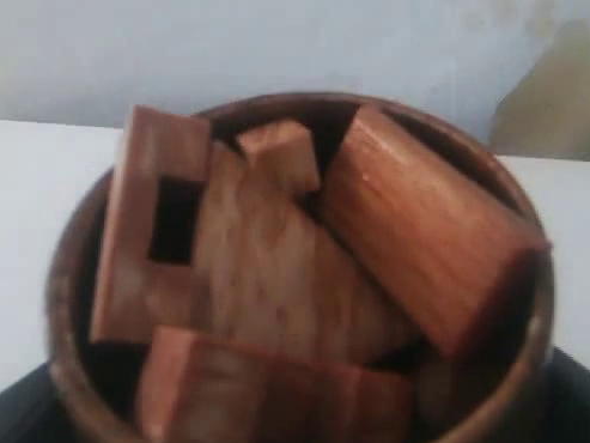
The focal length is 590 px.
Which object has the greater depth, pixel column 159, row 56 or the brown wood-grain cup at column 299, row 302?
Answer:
pixel column 159, row 56
